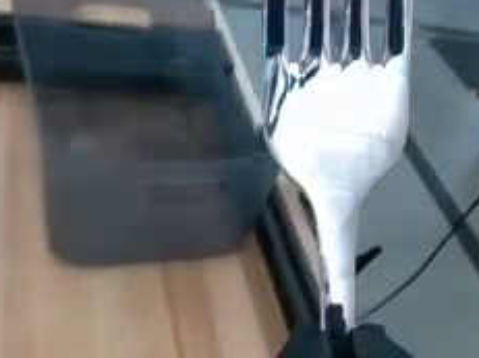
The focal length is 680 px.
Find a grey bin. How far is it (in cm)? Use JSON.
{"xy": [158, 170], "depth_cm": 35.0}
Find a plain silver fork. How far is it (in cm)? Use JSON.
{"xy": [339, 96], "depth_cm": 11.5}
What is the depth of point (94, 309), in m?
0.36
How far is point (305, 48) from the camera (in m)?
0.12
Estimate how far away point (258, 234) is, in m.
0.44
